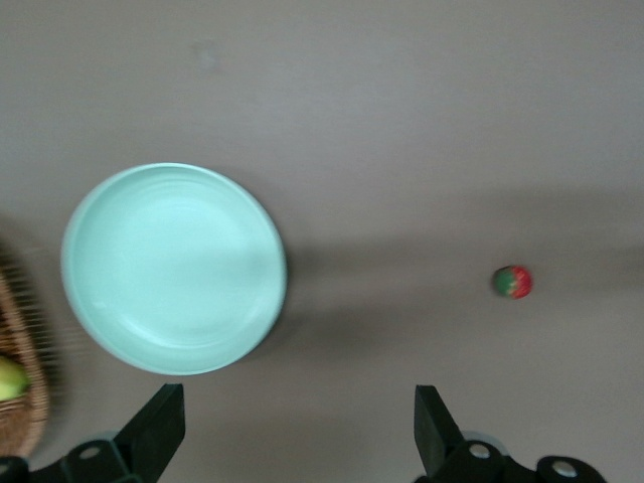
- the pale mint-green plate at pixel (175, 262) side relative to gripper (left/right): left
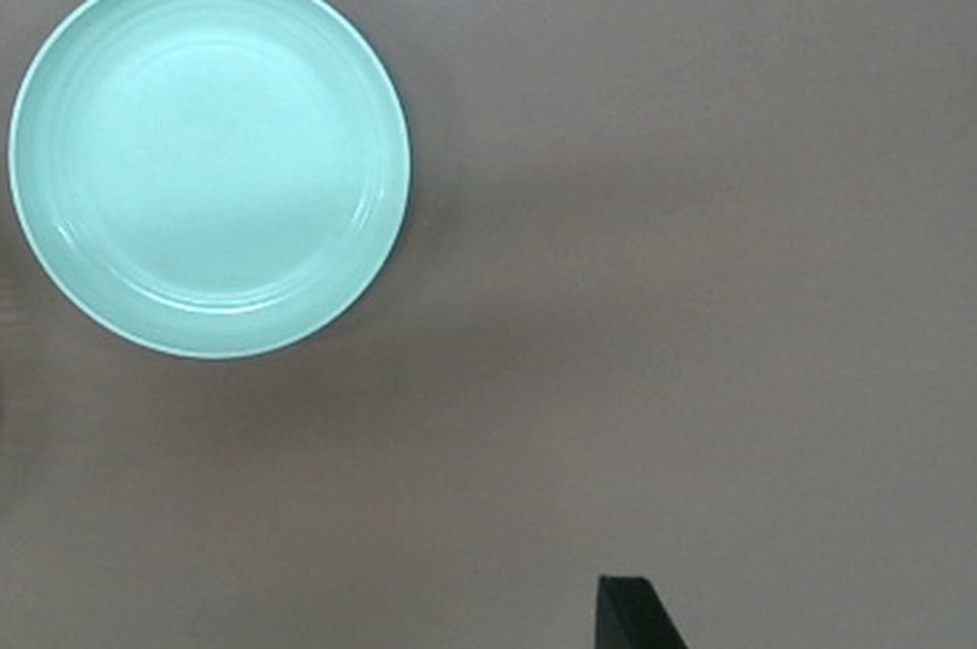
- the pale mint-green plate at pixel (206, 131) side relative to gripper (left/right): left
